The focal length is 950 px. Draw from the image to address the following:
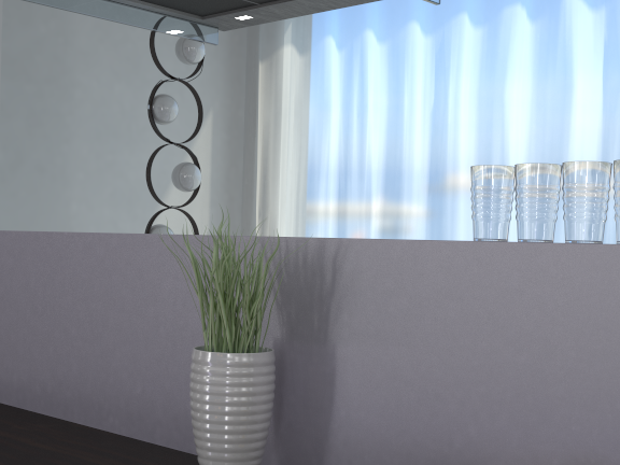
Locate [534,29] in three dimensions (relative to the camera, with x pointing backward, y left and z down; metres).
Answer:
(-4.73, -1.10, -0.99)

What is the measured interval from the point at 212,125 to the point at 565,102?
2.38 m

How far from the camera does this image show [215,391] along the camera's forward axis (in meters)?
1.60

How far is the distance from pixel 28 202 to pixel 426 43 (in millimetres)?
2319

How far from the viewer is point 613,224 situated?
445 cm

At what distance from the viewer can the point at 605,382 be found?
1.32 m

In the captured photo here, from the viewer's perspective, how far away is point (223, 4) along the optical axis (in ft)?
10.0

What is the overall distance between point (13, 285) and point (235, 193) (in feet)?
12.7

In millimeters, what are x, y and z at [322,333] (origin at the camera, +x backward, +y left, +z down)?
(-1693, -22, 180)

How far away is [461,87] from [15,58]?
7.79 ft

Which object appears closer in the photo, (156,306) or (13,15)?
(156,306)

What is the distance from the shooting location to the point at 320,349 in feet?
5.56

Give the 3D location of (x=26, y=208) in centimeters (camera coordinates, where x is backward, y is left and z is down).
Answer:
(-519, 153, -13)

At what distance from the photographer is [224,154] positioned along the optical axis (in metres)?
6.22

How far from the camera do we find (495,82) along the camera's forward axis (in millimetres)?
4940

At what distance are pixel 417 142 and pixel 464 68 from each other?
0.48 m

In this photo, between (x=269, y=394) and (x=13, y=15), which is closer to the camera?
(x=269, y=394)

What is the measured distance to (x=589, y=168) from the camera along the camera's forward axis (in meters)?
1.38

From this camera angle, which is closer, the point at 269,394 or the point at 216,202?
the point at 269,394

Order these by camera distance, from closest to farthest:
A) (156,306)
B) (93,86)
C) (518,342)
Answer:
(518,342)
(156,306)
(93,86)

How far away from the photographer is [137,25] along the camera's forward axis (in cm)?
309

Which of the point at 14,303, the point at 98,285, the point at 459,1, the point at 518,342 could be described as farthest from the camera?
the point at 459,1

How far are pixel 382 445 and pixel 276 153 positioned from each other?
178 inches
